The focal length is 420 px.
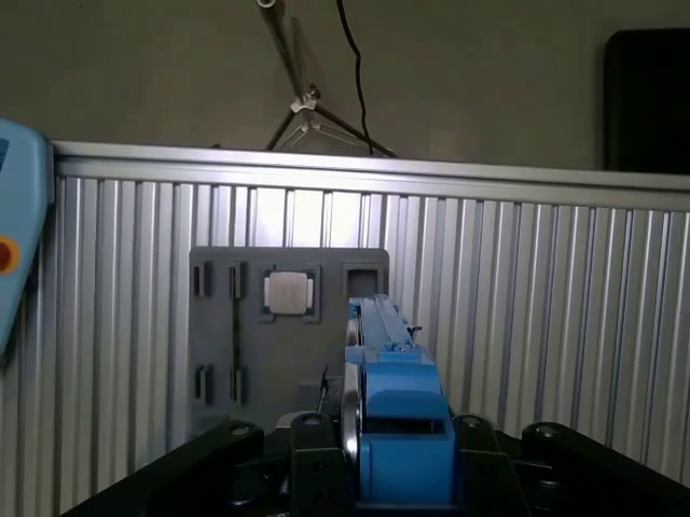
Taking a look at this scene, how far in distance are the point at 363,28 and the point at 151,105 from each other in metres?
0.66

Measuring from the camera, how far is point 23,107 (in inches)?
48.85

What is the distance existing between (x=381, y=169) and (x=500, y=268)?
0.16 metres

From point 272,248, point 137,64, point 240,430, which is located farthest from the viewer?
point 137,64

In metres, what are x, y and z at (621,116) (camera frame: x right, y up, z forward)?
(0.770, 0.404, 1.172)

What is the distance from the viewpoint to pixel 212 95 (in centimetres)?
122.9

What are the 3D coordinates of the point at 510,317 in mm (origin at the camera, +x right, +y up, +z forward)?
(174, -60, 449)

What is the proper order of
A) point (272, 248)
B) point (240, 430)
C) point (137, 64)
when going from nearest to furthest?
point (240, 430)
point (272, 248)
point (137, 64)

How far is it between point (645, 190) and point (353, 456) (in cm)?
48.4

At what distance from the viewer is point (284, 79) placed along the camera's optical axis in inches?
48.27

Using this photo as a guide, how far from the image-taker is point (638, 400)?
452 mm

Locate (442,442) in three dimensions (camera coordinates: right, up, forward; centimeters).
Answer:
(2.1, -4.0, 9.4)

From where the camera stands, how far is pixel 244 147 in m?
1.24

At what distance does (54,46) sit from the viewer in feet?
4.04

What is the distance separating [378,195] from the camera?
1.449 ft

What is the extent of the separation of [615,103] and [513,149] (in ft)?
0.97

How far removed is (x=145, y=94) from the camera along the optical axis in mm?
1227

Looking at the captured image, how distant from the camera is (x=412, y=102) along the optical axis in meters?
1.23

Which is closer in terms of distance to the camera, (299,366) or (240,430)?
(240,430)

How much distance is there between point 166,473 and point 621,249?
19.35 inches

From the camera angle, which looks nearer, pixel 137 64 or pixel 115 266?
pixel 115 266

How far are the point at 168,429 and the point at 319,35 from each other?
1.14 metres

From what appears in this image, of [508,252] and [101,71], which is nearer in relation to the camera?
[508,252]
